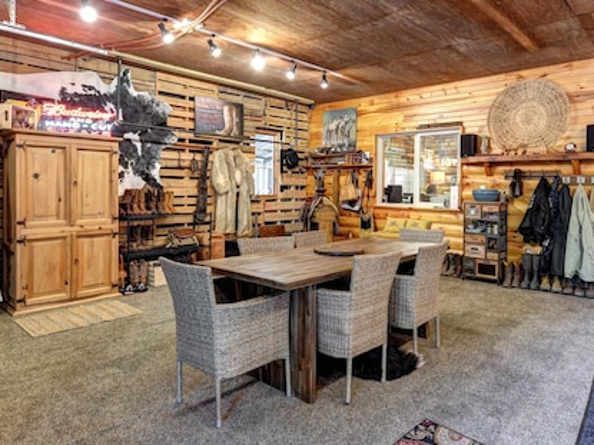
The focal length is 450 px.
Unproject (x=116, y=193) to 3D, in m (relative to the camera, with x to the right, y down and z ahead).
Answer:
(-2.09, -0.34, 5.29)

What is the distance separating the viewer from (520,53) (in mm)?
5064

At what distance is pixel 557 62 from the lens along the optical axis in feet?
17.7

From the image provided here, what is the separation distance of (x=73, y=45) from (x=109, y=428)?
376cm

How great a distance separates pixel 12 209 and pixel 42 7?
1.97 m

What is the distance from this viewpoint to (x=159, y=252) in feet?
19.1

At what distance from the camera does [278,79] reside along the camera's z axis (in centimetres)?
649

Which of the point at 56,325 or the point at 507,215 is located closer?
the point at 56,325

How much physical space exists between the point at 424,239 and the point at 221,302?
86.8 inches

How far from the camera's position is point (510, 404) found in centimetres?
270

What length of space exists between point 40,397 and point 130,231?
317cm

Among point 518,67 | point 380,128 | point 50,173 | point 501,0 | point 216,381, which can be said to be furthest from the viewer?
point 380,128

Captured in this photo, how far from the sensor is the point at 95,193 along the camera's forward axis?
5.09 m

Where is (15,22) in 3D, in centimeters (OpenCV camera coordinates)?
(-253, -180, 409)

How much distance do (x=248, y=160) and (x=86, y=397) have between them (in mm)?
4736

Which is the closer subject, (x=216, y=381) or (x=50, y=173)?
(x=216, y=381)

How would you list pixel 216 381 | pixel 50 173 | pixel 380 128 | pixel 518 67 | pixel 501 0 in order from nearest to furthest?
pixel 216 381 < pixel 501 0 < pixel 50 173 < pixel 518 67 < pixel 380 128

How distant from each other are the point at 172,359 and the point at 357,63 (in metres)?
4.06

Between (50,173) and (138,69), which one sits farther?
(138,69)

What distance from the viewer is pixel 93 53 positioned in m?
5.40

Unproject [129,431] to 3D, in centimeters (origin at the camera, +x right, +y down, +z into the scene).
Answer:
(-90, 113, 248)

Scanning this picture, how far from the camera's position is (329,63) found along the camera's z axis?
558 centimetres

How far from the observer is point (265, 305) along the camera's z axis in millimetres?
2645
